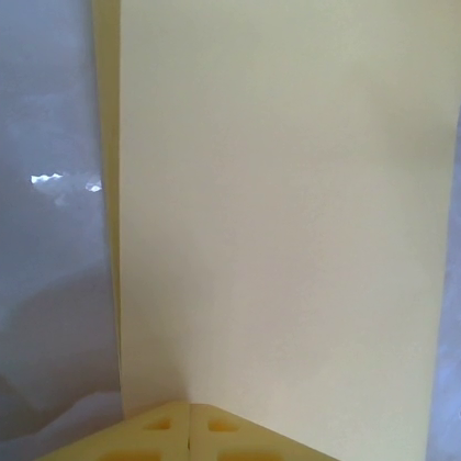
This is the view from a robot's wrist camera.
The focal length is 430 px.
The end effector points straight at the yellow paper sheet at pixel (288, 126) after shifting 20 mm right and 59 mm up.
Along where the gripper points, the separation between its tips and the yellow paper sheet at pixel (288, 126) is 25 mm.
